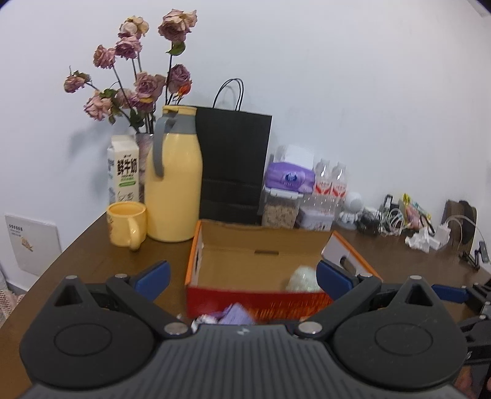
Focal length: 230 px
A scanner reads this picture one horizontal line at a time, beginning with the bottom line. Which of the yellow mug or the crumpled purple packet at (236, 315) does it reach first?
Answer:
the crumpled purple packet
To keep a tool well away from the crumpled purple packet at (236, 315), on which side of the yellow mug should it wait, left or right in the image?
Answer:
left
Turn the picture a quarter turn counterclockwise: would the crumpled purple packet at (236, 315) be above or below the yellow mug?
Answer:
above
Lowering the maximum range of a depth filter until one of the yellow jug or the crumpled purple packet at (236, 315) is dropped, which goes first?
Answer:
the yellow jug
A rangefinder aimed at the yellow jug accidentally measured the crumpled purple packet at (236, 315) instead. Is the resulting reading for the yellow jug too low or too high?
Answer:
too low
